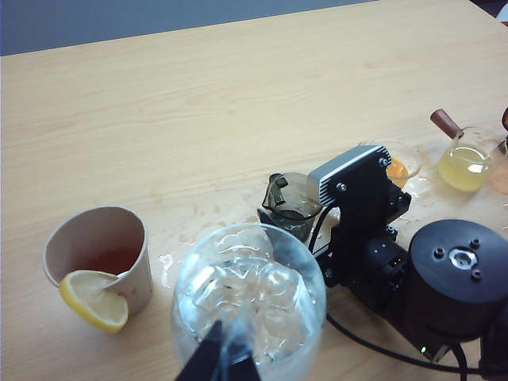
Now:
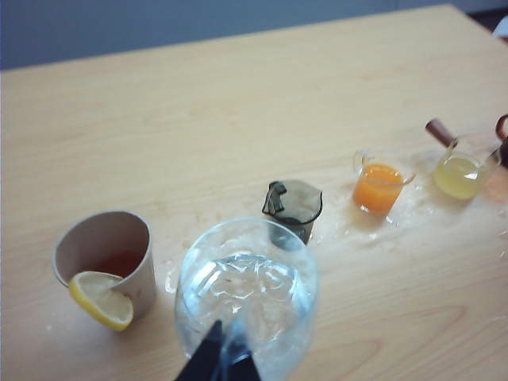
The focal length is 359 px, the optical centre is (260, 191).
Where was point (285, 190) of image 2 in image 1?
[286, 183]
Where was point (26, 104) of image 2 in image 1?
[17, 91]
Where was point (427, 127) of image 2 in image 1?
[432, 117]
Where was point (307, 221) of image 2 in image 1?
[309, 215]
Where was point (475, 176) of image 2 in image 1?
[480, 168]
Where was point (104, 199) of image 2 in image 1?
[98, 191]
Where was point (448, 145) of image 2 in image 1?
[453, 136]
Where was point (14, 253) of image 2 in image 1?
[6, 247]
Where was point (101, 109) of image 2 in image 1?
[95, 97]
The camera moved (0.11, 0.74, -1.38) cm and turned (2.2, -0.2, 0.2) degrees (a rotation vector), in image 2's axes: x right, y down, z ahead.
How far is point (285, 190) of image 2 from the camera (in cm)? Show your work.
Same point in image 1: (286, 183)
Lens distortion: small
Corrected for the turn = (286, 183) rotated by (-2.2, 0.2, -0.2) degrees = (287, 197)
Shift in y = 197 - 190 = 7 px, too small to triangulate
Estimated depth ≈ 39.8 cm
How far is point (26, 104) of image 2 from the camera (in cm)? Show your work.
Same point in image 1: (17, 91)
Lens distortion: small
Corrected for the turn = (17, 91) rotated by (-2.2, 0.2, -0.2) degrees = (21, 107)
Shift in x = 21 - 26 = -5 px, too small to triangulate
Estimated depth ≈ 53.5 cm
